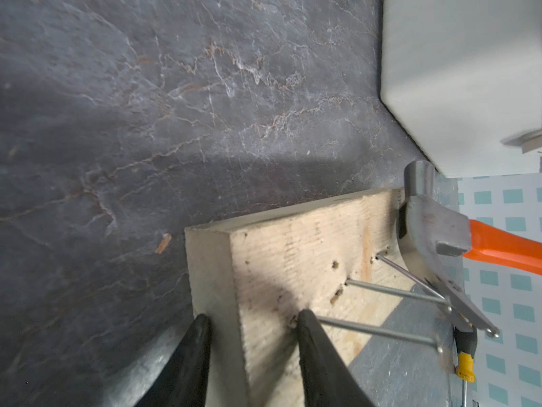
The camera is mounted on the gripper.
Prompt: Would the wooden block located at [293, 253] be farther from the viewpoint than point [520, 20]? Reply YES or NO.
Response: NO

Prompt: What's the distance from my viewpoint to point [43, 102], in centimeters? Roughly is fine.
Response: Somewhere near 7 centimeters.

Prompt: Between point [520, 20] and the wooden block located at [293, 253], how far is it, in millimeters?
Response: Roughly 262 millimeters in a straight line.

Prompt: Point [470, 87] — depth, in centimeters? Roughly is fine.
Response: 22 centimeters from the camera.

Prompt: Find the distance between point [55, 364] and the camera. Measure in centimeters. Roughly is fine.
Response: It's 7 centimeters away.

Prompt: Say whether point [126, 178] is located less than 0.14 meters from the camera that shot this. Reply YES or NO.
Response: YES

